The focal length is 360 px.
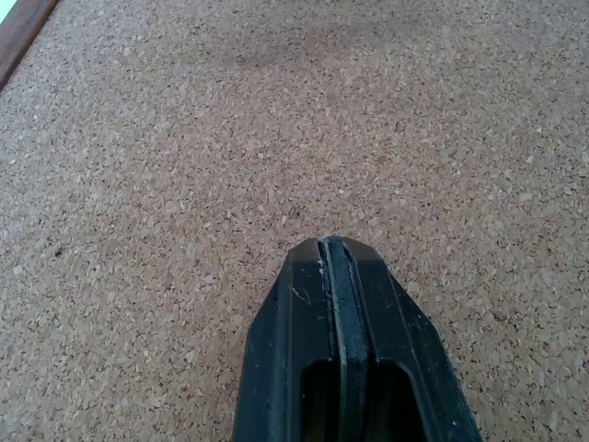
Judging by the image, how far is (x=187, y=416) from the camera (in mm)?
92

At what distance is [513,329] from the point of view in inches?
3.68

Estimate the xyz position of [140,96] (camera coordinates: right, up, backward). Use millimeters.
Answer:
(-58, 48, -137)

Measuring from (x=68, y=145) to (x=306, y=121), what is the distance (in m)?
0.087

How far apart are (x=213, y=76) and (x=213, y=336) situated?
0.095m

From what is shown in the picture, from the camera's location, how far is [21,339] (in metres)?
0.104

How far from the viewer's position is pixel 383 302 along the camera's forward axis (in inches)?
2.62

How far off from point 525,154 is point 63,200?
152mm

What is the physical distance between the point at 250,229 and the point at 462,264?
6.2cm

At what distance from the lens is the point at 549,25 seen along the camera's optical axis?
13.2cm

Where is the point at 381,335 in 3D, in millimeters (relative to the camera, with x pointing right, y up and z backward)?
(15, -19, -60)

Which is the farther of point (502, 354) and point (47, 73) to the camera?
point (47, 73)

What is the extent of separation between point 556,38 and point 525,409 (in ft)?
0.415

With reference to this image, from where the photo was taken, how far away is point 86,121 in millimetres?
135

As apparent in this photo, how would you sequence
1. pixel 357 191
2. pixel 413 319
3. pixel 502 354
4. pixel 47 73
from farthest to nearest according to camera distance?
pixel 47 73 → pixel 357 191 → pixel 502 354 → pixel 413 319

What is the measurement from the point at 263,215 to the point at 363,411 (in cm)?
6.5

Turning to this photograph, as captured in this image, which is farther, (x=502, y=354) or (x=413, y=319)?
(x=502, y=354)

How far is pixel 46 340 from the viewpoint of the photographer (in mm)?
104

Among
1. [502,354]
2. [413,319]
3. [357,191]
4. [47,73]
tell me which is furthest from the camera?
[47,73]

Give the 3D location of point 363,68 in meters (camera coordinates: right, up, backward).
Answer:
(0.026, 0.057, -0.132)

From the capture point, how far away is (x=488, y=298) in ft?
0.318

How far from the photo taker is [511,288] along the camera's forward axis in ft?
0.320

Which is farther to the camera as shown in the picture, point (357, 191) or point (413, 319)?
point (357, 191)
